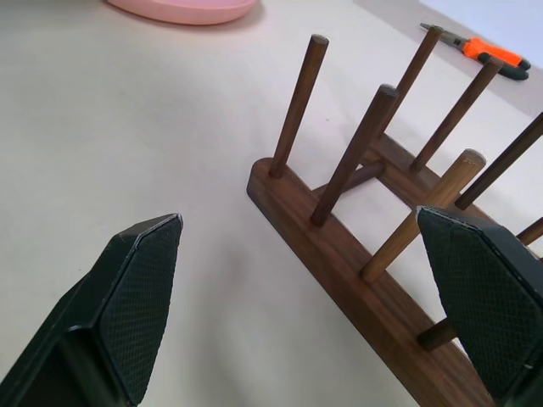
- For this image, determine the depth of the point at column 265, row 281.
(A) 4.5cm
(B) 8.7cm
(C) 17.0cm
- (C) 17.0cm
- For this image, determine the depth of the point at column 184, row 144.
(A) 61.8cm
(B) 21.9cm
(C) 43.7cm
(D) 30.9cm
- (B) 21.9cm
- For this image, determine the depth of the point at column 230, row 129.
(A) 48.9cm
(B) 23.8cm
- (B) 23.8cm
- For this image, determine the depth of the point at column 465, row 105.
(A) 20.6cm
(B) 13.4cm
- (A) 20.6cm
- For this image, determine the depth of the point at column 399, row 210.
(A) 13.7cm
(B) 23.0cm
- (B) 23.0cm
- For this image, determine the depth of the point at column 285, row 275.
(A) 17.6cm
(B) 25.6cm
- (A) 17.6cm
